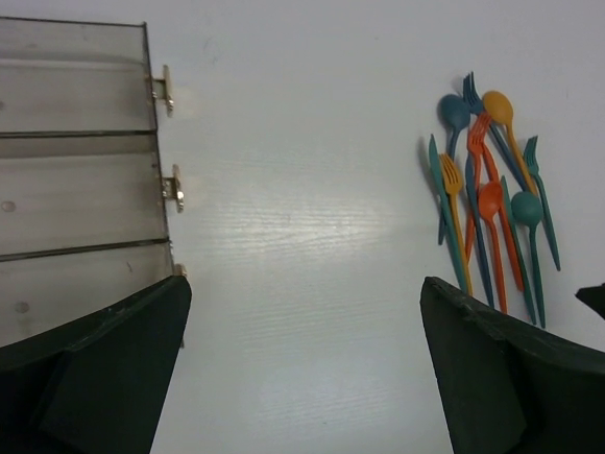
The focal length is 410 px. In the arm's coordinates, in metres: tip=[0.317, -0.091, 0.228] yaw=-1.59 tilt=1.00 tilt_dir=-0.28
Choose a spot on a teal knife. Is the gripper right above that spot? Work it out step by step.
Teal knife: pixel (435, 166)
Going straight down, the gripper lands at: (214, 273)
Error right in the picture ≈ 0.232 m
Error up in the picture ≈ 0.114 m
Picture right, in the arm's axes = (cos(yaw), sin(yaw)) = (cos(-1.59), sin(-1.59)) = (-0.019, -1.000)
Picture up, in the arm's axes = (-sin(yaw), cos(yaw)) = (1.000, -0.019)
Move = error right * picture right + error up * picture up = 0.232 * (-0.019, -1.000) + 0.114 * (1.000, -0.019) = (0.110, -0.234) m
New position = tip + move = (0.317, -0.091) + (0.110, -0.234) = (0.427, -0.325) m
Distance to move = sqrt(0.110^2 + (-0.234)^2) = 0.259 m
Lined up (within 0.02 m)? 0.259 >= 0.02, so no
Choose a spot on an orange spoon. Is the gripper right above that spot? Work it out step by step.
Orange spoon: pixel (490, 194)
Going straight down, the gripper lands at: (214, 273)
Error right in the picture ≈ 0.310 m
Error up in the picture ≈ 0.089 m
Picture right, in the arm's axes = (cos(yaw), sin(yaw)) = (cos(-1.59), sin(-1.59)) = (-0.019, -1.000)
Picture up, in the arm's axes = (-sin(yaw), cos(yaw)) = (1.000, -0.019)
Move = error right * picture right + error up * picture up = 0.310 * (-0.019, -1.000) + 0.089 * (1.000, -0.019) = (0.083, -0.312) m
New position = tip + move = (0.317, -0.091) + (0.083, -0.312) = (0.400, -0.403) m
Distance to move = sqrt(0.083^2 + (-0.312)^2) = 0.323 m
Lined up (within 0.02 m)? 0.323 >= 0.02, so no
